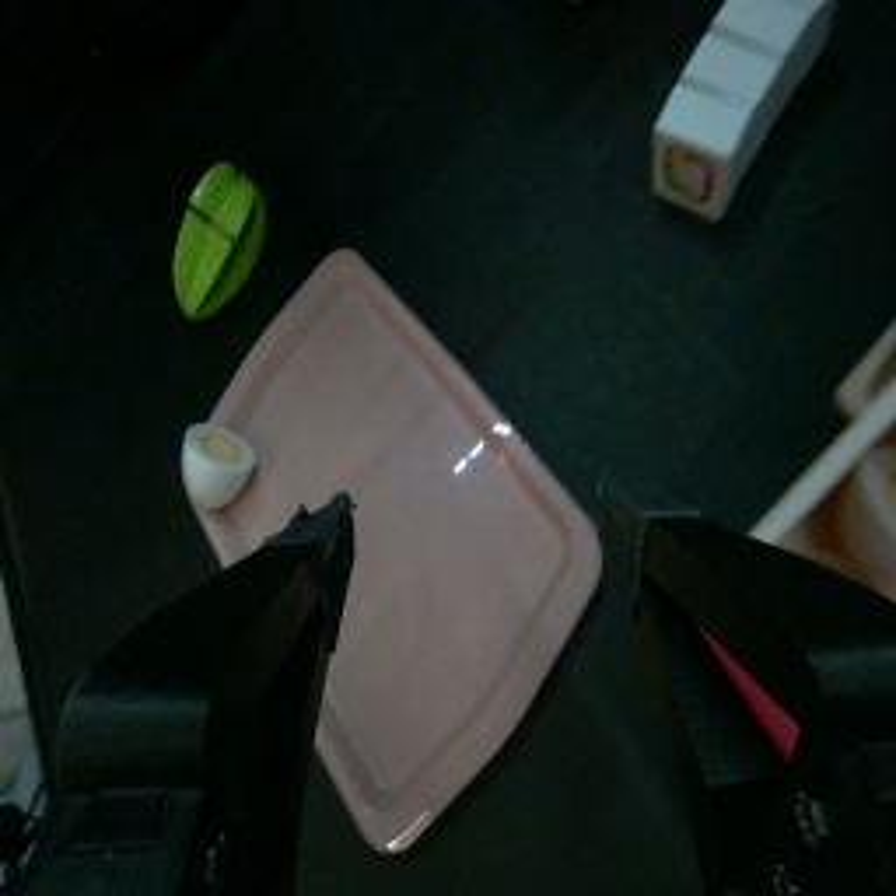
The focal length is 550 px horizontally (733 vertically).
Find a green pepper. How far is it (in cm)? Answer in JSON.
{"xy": [218, 239], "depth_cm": 35.1}
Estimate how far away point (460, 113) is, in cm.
35.1
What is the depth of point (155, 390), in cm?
37.9
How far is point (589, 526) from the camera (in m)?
0.25
